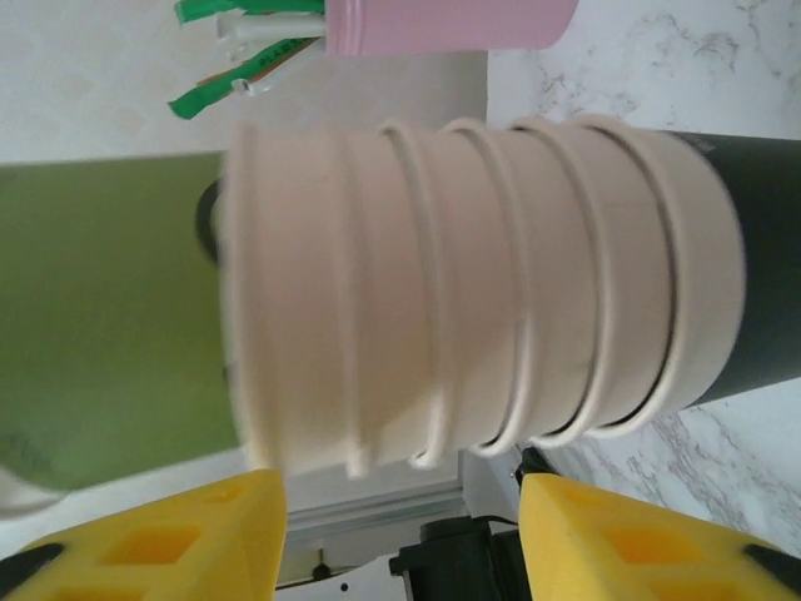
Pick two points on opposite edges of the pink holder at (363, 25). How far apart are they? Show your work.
Actual span ≈ 15.6 cm
Edge pixels: (327, 27), (566, 27)
Apparent span = 566 - 327 = 239 px
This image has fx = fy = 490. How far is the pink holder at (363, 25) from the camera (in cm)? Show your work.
Depth = focal length · actual span / apparent span = 490 · 15.6 / 239 = 32.0 cm
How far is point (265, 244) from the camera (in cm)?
8.5
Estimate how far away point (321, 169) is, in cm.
9.3
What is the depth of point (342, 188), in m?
0.089
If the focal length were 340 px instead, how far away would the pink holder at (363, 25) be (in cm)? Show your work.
Depth = focal length · actual span / apparent span = 340 · 15.6 / 239 = 22.2 cm
